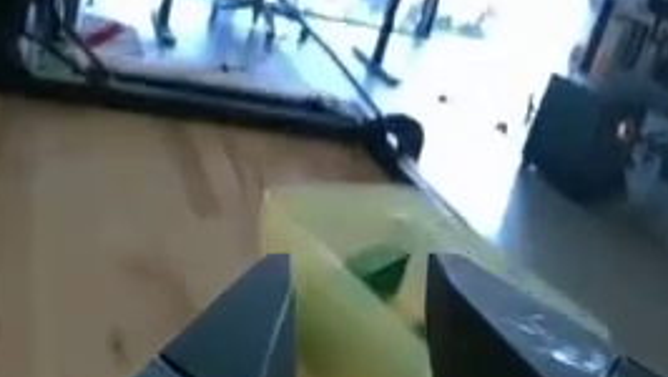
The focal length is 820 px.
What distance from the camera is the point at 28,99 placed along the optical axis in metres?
0.722

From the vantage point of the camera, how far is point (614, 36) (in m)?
4.068

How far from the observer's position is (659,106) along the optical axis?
148.01 inches

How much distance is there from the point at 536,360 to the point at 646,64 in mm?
4223

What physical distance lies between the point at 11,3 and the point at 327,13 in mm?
4130

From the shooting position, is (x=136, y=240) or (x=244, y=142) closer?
(x=136, y=240)

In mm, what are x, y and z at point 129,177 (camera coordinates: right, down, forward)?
(-158, -9, 623)

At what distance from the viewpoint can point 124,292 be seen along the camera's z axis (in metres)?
0.472

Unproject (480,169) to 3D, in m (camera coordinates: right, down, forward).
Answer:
(0.678, -0.091, 3.835)

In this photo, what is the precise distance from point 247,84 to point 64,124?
0.245 m

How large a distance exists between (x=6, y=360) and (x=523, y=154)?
12.568 feet

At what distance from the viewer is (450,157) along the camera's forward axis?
12.772 ft

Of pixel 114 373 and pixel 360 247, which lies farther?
pixel 360 247

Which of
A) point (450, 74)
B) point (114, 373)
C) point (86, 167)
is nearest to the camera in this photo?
point (114, 373)

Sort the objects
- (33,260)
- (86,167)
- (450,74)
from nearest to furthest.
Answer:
(33,260) < (86,167) < (450,74)

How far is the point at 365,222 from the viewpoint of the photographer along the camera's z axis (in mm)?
547

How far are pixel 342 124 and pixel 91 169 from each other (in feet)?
0.968

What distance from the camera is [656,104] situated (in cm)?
375.1

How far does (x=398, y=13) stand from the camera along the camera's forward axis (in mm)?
4800

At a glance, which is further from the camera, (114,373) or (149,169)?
(149,169)

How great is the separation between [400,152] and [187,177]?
9.88 inches

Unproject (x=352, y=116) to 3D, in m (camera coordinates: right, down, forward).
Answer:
(0.019, -0.076, 0.856)

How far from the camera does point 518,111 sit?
4414 millimetres
